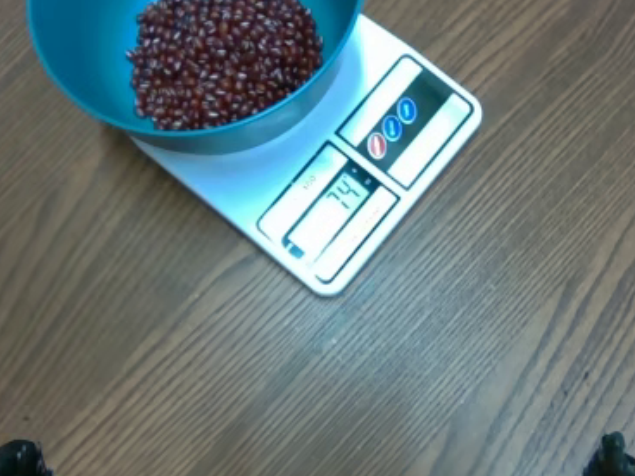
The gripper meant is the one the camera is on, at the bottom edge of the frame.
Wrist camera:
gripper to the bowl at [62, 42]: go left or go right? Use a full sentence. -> To grasp the bowl at [62, 42], the jaws have to slide left.
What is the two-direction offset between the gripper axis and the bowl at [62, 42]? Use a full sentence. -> The in-plane displacement from the gripper axis to the bowl at [62, 42] amounts to 5.2 inches to the left and 2.1 inches up.
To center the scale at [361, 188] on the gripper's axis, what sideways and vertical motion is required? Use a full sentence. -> Aligning the claw with the scale at [361, 188] in the gripper's frame takes 0.9 inches to the right and 1.1 inches down.
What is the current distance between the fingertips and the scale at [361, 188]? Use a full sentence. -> The scale at [361, 188] sits 9.8 inches from the gripper's fingertips.
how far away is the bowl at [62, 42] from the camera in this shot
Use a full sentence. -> The camera's distance to the bowl at [62, 42] comes out to 11.2 inches.
